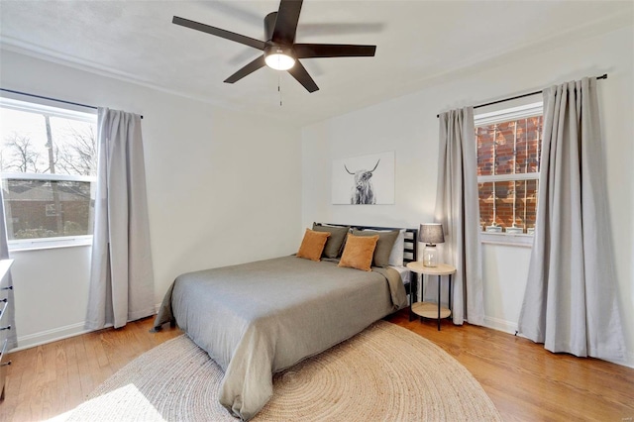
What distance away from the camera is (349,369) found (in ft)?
7.20

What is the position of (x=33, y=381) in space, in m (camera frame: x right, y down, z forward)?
(-2.07, 1.25, 2.02)

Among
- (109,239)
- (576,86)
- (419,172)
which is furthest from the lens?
(419,172)

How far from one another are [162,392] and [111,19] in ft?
8.83

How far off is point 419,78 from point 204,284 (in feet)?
10.1

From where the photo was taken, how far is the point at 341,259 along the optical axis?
331 centimetres

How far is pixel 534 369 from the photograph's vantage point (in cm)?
213

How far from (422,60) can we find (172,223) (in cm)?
324

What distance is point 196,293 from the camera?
2.48 metres

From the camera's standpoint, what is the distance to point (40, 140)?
264 centimetres

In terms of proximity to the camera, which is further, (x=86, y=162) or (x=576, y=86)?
(x=86, y=162)

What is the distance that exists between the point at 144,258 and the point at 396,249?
9.51 feet

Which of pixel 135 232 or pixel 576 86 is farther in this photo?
pixel 135 232

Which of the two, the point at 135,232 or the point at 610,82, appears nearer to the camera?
the point at 610,82

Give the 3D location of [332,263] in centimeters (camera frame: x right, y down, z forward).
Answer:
(19, 66, 343)

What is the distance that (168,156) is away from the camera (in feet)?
10.8

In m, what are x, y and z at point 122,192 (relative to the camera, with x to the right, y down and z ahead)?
(-2.02, -0.19, 2.87)

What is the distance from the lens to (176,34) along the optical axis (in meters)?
2.21

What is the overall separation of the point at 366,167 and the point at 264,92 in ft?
5.44

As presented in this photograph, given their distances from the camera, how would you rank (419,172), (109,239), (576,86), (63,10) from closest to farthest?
(63,10) < (576,86) < (109,239) < (419,172)

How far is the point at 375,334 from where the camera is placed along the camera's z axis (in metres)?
2.75

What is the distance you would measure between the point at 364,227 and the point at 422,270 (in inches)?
47.2

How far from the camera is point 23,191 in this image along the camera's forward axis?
2561 mm
